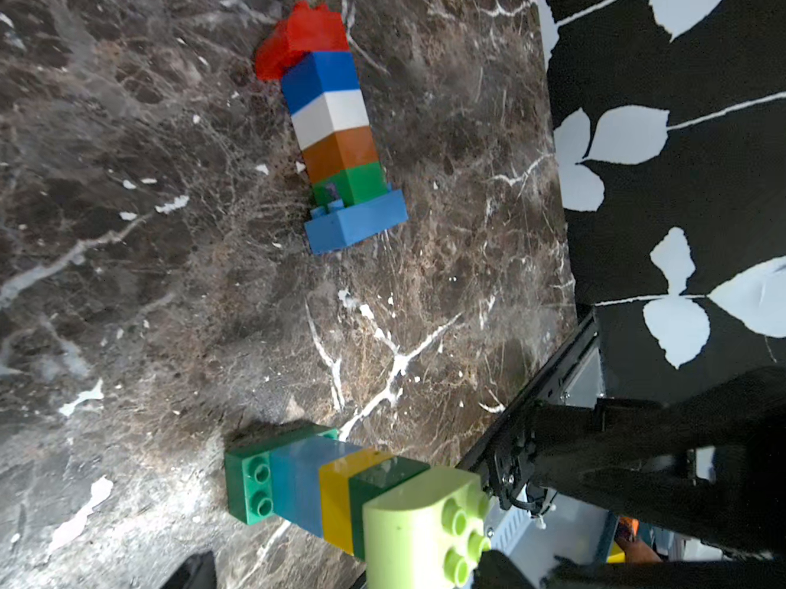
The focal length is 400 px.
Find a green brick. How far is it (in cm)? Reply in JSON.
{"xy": [355, 185], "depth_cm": 23.3}
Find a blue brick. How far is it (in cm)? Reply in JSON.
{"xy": [323, 72], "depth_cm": 21.7}
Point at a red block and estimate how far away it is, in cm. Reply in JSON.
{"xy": [311, 30], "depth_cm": 21.1}
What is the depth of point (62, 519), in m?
0.16
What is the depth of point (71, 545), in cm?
16.2
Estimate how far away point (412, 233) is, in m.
0.32
